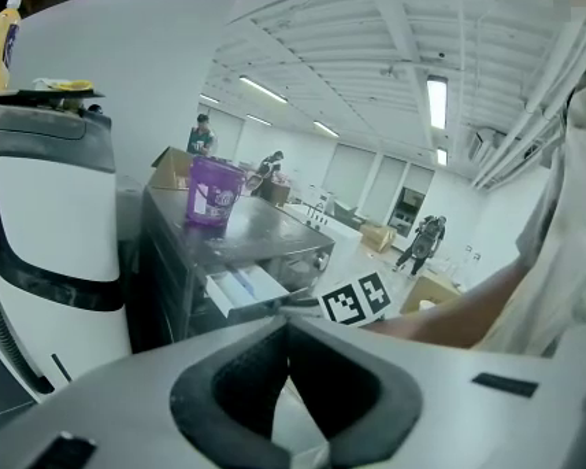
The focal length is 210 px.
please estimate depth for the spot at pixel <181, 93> 1.29m.
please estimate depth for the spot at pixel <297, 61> 2.54m.
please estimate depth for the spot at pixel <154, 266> 0.60m.
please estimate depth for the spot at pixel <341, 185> 5.05m.
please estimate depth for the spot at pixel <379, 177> 4.82m.
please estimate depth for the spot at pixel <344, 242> 3.17m.
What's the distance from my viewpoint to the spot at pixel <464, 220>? 3.97m.
